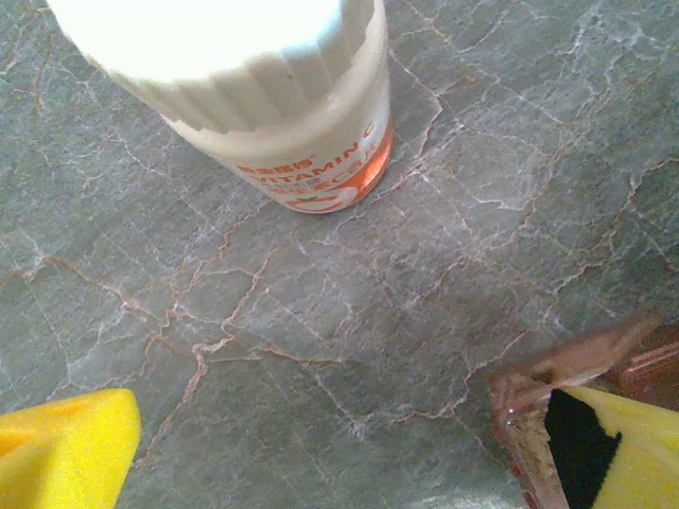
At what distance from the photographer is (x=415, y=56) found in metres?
0.126

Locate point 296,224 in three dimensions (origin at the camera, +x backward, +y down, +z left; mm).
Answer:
(-128, -10, 12)

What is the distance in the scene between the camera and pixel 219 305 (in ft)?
0.427

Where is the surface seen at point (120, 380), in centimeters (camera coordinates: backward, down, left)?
(-13.4, 4.0, 6.9)

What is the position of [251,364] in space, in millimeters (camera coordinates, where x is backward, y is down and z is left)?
(-127, 33, 25)

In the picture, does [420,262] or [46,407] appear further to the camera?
[420,262]

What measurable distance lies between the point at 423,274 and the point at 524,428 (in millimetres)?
50

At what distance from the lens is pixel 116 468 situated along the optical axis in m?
0.086

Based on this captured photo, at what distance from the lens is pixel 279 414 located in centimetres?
12.5

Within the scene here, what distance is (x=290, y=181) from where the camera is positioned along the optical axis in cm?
8.5

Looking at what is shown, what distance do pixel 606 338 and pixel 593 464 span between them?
0.050 meters

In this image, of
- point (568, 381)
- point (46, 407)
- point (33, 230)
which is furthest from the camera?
point (33, 230)

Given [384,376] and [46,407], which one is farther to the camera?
[384,376]

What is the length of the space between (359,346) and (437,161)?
0.194ft

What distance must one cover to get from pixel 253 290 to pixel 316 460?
54mm

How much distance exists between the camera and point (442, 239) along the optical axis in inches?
4.78

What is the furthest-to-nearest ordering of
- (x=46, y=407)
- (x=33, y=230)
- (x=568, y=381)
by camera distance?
(x=33, y=230) > (x=568, y=381) > (x=46, y=407)

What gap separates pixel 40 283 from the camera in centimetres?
14.1

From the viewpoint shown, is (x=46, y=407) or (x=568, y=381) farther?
(x=568, y=381)

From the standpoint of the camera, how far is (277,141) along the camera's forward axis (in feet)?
0.213

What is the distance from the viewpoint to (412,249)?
0.122 metres

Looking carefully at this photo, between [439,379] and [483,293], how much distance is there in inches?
1.08

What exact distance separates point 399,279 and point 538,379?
4.7 centimetres
